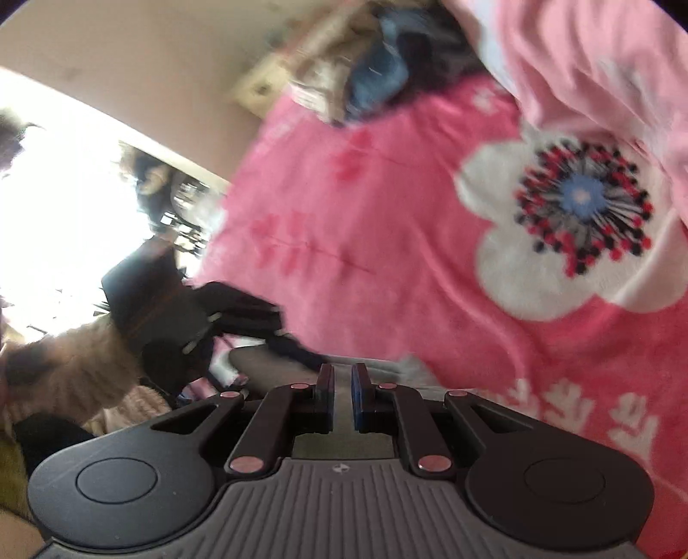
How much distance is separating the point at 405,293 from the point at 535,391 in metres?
0.151

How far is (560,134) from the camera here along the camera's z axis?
0.746ft

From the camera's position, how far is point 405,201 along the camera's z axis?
341mm

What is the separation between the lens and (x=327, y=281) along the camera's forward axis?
0.390m

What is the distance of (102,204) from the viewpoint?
2248mm

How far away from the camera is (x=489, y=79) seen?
0.981ft

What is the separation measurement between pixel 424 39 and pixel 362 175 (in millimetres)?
205

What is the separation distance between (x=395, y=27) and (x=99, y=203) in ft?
10.100

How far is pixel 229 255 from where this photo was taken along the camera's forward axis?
2.037ft

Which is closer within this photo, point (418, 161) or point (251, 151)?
point (418, 161)

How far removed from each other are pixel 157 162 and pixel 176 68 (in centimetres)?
57.3

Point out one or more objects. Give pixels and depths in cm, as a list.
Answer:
- blanket (387, 237): 34.2 cm

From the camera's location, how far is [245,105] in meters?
1.313

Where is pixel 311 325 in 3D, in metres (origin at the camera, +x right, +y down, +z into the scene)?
(-0.043, 0.038, 0.384)

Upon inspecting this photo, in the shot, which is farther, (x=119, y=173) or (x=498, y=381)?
(x=119, y=173)

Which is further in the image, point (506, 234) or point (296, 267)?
point (296, 267)

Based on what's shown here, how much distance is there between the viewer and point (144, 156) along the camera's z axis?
1.467 m

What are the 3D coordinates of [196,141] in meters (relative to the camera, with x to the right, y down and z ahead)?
(-0.764, -0.773, 1.372)
